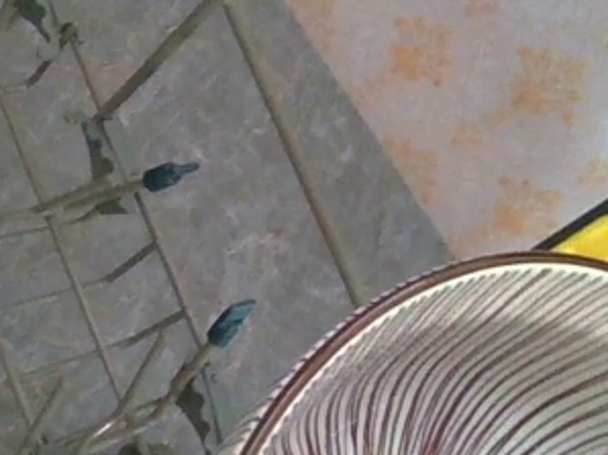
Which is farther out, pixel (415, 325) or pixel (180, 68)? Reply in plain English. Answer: Between pixel (415, 325) and pixel (180, 68), the greater distance from the camera belongs to pixel (180, 68).
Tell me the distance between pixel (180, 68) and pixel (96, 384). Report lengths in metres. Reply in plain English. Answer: The segment joining pixel (180, 68) and pixel (96, 384) has a length of 0.218 meters.
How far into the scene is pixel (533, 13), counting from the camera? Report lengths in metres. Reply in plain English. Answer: Pixel (533, 13) is at a depth of 0.583 meters.
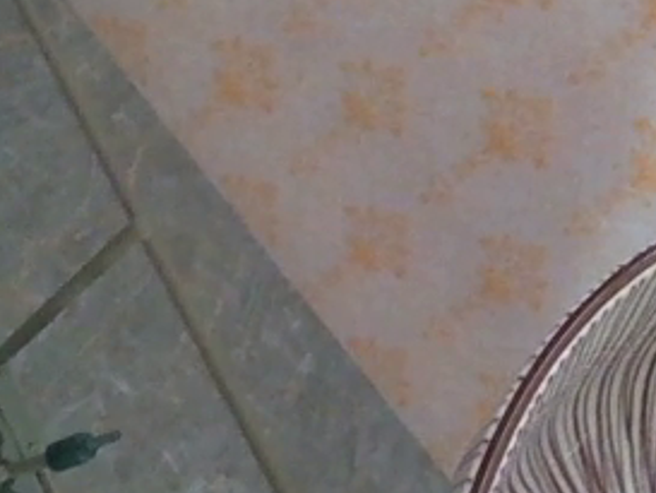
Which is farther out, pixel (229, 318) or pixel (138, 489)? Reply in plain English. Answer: Between pixel (229, 318) and pixel (138, 489), the greater distance from the camera belongs to pixel (229, 318).
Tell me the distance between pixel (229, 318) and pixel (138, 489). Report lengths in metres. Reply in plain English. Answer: The segment joining pixel (229, 318) and pixel (138, 489) has a length of 0.134 meters.
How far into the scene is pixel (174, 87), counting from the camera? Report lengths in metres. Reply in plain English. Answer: Pixel (174, 87) is at a depth of 0.668 meters.
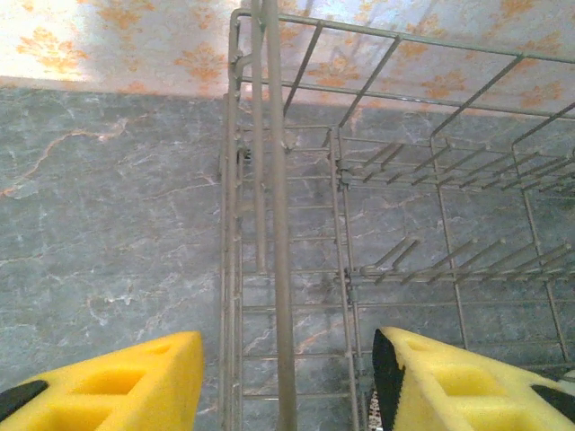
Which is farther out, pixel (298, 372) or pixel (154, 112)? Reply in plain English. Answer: Between pixel (298, 372) and pixel (154, 112), the greater distance from the camera belongs to pixel (154, 112).
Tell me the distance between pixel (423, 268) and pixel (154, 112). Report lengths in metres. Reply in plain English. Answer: The segment joining pixel (423, 268) and pixel (154, 112) has a length of 0.335 meters.
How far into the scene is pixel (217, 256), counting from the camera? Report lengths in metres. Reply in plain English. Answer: Pixel (217, 256) is at a depth of 0.341 meters.
